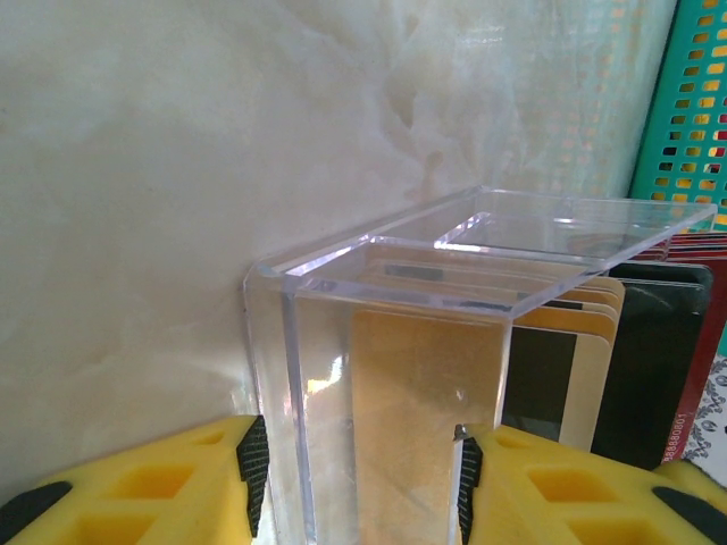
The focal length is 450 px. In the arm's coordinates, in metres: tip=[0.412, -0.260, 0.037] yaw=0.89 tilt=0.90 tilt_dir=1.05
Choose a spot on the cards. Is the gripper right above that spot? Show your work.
Cards: pixel (426, 376)
Where the gripper would land: (295, 404)
Error right in the picture ≈ 0.015 m
Error up in the picture ≈ 0.011 m
Picture right, in the arm's axes = (cos(yaw), sin(yaw)) = (cos(0.89), sin(0.89)) = (0.629, 0.777)
Picture up, in the arm's axes = (-sin(yaw), cos(yaw)) = (-0.777, 0.629)
Move = error right * picture right + error up * picture up = 0.015 * (0.629, 0.777) + 0.011 * (-0.777, 0.629) = (0.001, 0.019) m
Goal = tip + move = (0.412, -0.260) + (0.001, 0.019) = (0.413, -0.241) m
Distance to move = sqrt(0.001^2 + 0.019^2) = 0.019 m
Lined up (within 0.02 m)? 0.019 < 0.02, so yes
